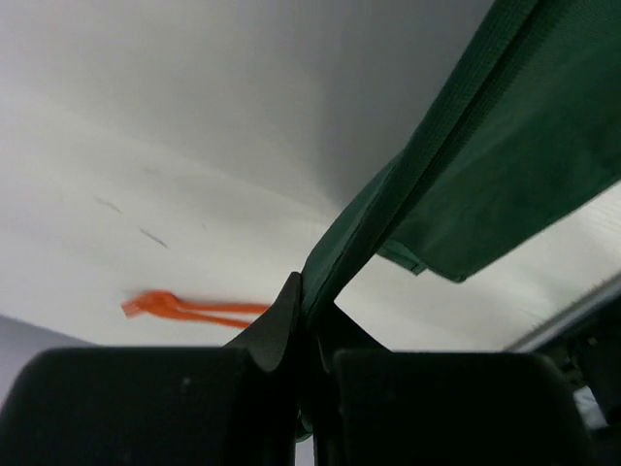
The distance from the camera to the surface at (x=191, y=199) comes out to two hundred seventy-two millimetres.
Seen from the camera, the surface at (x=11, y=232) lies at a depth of three hundred thirteen millimetres.
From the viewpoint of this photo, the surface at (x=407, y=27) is one hundred eighty-seven millimetres away.
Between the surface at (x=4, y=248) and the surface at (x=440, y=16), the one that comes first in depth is the surface at (x=440, y=16).
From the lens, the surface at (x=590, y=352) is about three hundred nine millimetres away.
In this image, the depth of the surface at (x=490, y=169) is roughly two hundred thirty-three millimetres.
